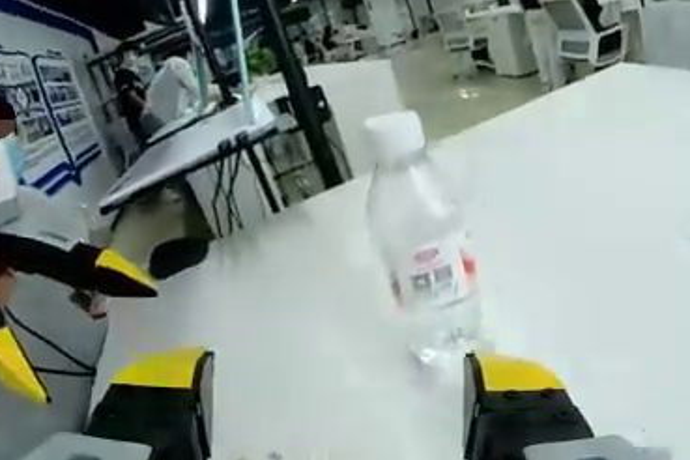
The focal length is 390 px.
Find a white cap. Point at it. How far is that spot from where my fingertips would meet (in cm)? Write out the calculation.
Where the fingertips would meet: at (367, 343), depth ≈ 12.8 cm
White cap: at (397, 131), depth ≈ 20.3 cm
Ahead = object depth − fingertip depth = 20.3 − 12.8 = 7.5 cm
Right of the fingertips ≈ 2.1 cm
Down from the fingertips ≈ -8.2 cm
Total distance = √(ahead² + right² + down²) = √(7.5² + 2.1² + (-8.2)²) = 11.3 cm
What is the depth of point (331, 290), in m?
0.379
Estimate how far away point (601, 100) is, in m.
0.603
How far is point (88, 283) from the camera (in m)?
0.227
